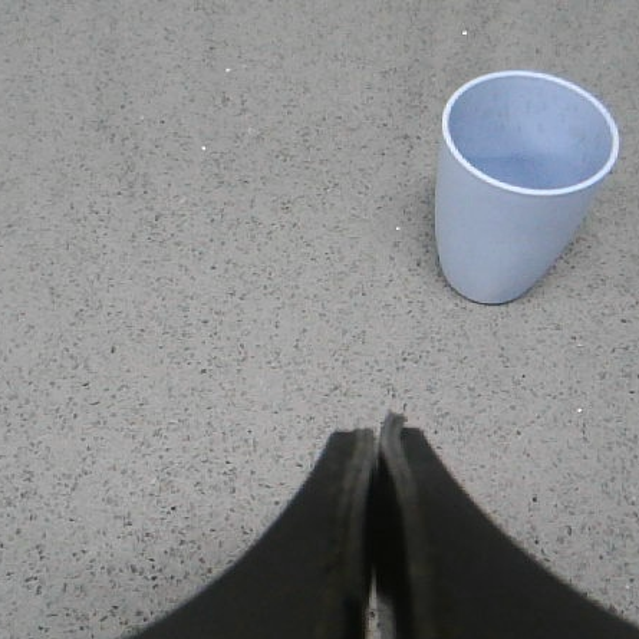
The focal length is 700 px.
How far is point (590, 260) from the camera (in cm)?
40.8
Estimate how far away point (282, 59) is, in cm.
49.1
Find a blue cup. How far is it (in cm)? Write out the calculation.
Position in the image: (532, 142)
Endpoints: (513, 298), (536, 74)
Size in pixels = √((536 − 513)² + (298 − 74)²) = 225 px
True size ≈ 11.4 cm
Depth = focal length × true size / size in pixels = 700 × 11.4 / 225 = 35.5 cm
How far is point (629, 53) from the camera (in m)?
0.512
